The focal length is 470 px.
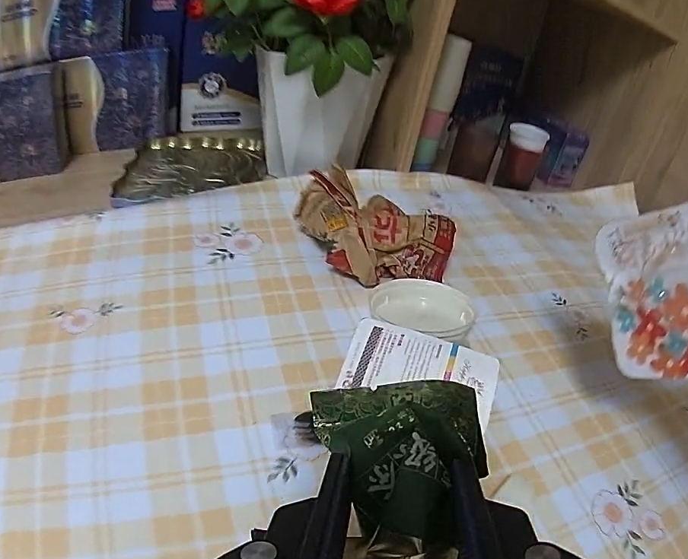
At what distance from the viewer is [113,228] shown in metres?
0.449

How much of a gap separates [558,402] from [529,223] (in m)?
0.312

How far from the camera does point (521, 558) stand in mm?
68

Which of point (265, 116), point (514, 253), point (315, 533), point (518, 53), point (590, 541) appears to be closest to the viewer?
point (315, 533)

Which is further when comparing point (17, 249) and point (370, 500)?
point (17, 249)

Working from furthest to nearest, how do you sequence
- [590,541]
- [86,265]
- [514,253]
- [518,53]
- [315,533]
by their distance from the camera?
[518,53]
[514,253]
[86,265]
[590,541]
[315,533]

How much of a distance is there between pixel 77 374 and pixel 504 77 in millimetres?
876

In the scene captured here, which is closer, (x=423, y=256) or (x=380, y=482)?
(x=380, y=482)

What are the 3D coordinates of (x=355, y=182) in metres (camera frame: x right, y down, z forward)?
(0.013, -0.123, 0.581)

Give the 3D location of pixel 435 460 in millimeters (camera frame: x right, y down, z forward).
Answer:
(22, 44, 106)

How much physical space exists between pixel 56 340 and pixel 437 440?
0.332 meters

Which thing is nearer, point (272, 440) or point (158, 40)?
point (272, 440)

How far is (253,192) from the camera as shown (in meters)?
0.536

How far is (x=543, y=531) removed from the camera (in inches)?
9.97

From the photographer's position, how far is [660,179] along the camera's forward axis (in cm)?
72.0

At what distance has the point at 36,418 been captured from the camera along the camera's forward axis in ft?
0.873

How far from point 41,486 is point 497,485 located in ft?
0.990

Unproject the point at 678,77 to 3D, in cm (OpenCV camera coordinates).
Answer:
(53.5, -36.4, 58.3)

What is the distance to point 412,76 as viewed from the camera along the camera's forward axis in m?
0.540

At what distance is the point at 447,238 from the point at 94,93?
1.836 ft

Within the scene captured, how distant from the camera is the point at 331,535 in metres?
0.080

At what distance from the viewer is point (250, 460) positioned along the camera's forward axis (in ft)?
0.898

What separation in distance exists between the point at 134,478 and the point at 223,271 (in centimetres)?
21.1
